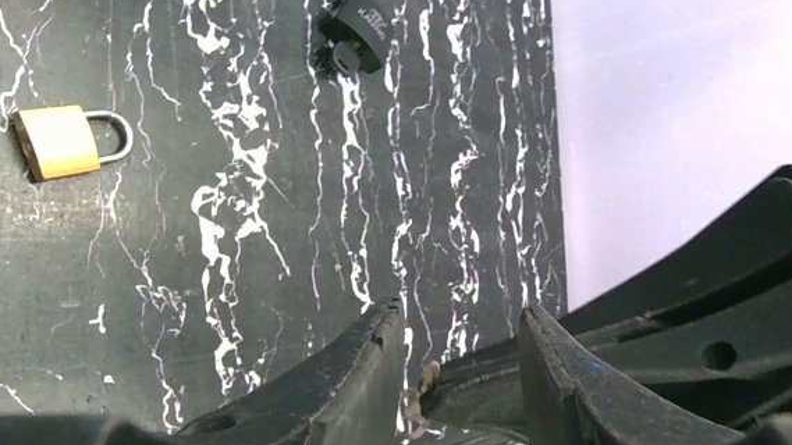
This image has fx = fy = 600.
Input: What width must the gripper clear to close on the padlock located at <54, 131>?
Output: 36 millimetres.
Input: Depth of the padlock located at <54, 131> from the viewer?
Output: 314 millimetres.
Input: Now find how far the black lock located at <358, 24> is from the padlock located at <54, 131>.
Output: 247 millimetres.
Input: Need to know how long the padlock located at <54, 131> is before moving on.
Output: 60 millimetres.
